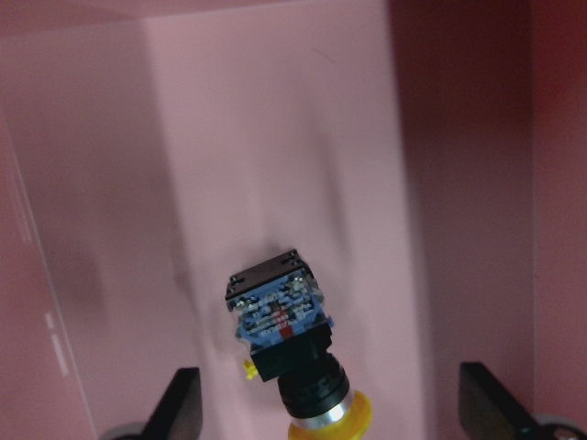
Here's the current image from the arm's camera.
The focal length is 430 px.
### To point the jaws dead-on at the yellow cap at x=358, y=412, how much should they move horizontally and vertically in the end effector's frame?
1.4 centimeters to the right; 2.4 centimeters down

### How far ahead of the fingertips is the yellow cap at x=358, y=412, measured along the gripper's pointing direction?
1.6 centimeters

